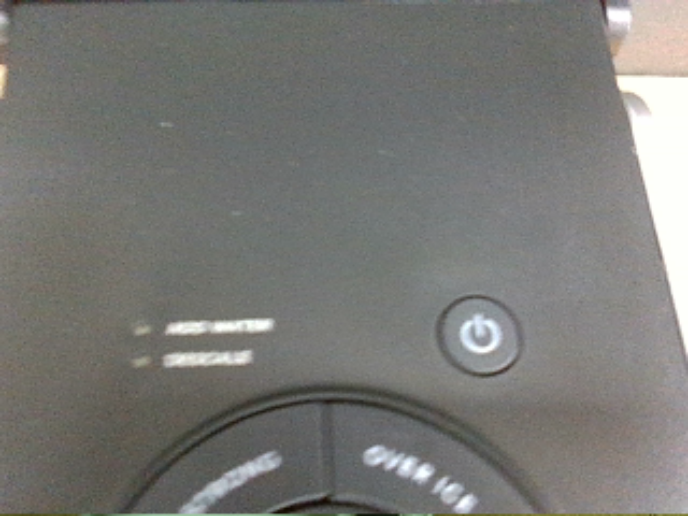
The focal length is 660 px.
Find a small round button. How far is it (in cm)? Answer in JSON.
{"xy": [478, 332], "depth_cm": 9.8}
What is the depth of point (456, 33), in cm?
12.0
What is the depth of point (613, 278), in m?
0.10
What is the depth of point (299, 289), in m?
0.10
